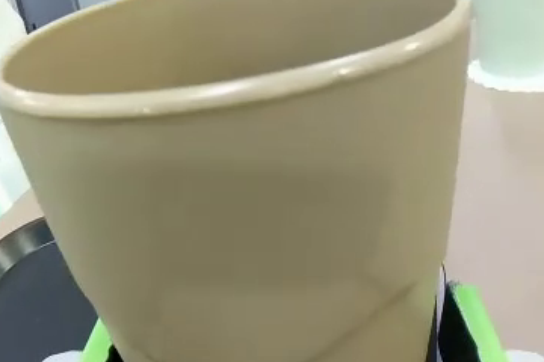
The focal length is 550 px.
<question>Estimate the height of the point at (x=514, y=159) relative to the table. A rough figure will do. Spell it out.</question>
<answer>zero centimetres</answer>
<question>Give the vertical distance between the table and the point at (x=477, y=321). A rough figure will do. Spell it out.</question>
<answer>nine centimetres</answer>
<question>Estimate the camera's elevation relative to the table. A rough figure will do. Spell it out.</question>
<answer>eighteen centimetres</answer>
